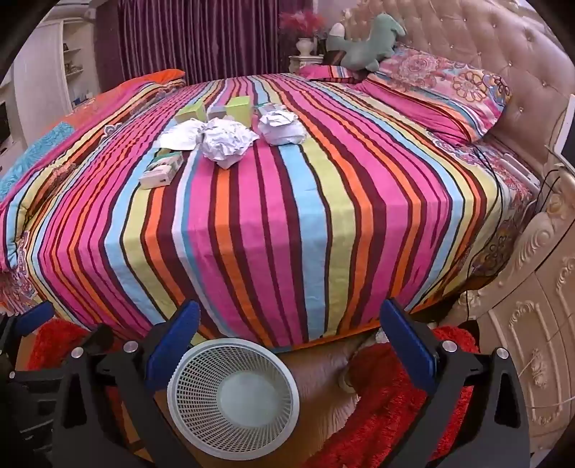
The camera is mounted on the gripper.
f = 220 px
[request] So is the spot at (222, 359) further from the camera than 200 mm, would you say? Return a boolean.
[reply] True
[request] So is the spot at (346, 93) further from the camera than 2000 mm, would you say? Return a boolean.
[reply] False
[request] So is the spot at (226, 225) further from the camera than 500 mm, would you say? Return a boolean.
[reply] False
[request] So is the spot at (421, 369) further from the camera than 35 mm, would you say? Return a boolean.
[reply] True
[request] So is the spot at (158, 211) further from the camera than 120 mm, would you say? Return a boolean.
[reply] True
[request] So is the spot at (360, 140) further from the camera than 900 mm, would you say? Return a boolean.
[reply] False
